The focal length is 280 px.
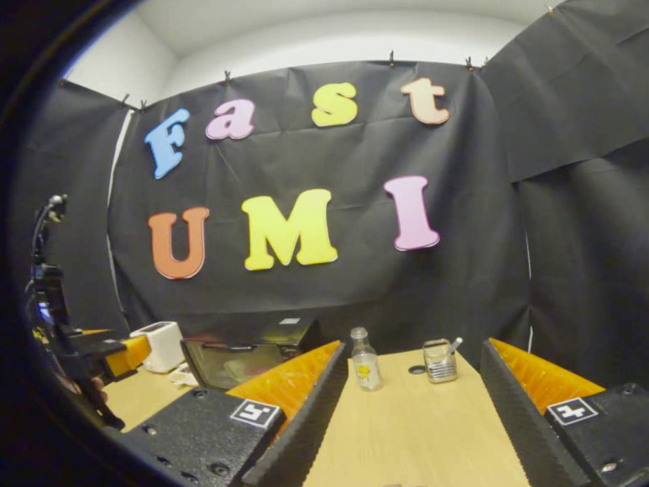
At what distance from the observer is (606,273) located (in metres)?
0.40

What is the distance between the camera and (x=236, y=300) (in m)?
0.95

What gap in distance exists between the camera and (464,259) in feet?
2.83

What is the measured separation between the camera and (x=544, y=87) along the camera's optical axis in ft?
1.66

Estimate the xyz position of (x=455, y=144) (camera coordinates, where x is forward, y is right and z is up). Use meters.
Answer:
(0.861, 0.465, 0.427)

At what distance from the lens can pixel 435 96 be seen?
0.91 metres

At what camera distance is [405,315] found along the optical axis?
88.9cm

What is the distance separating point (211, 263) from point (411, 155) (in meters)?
0.87

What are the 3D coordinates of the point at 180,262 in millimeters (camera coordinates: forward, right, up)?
(955, -582, -81)

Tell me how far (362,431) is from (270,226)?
77.5cm

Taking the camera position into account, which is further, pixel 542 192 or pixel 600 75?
pixel 542 192

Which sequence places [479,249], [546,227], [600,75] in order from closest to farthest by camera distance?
1. [600,75]
2. [546,227]
3. [479,249]

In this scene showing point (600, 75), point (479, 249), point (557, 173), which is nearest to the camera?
point (600, 75)

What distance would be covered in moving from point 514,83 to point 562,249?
0.74 metres

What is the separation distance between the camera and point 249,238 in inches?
38.14

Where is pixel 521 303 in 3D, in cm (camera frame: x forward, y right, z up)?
(79.0, 71.7, -26.9)

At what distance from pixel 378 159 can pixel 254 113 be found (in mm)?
595

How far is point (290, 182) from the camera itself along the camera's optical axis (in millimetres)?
976

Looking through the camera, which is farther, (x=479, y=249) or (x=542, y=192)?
(x=479, y=249)

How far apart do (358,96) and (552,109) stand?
754 mm

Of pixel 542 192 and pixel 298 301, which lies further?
pixel 298 301

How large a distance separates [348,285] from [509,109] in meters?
0.98

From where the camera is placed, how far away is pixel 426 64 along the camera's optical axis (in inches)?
36.35
